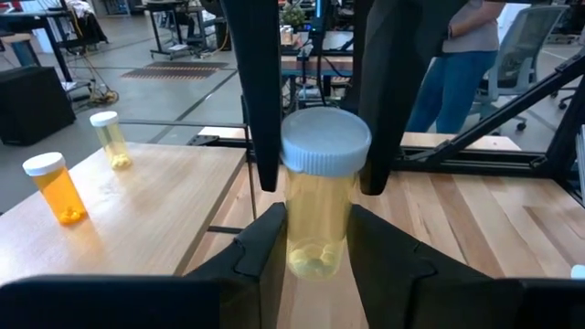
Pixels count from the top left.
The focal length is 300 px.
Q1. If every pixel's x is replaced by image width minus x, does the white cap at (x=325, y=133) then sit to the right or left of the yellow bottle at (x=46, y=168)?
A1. Left

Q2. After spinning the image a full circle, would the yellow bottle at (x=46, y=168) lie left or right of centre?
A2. Left

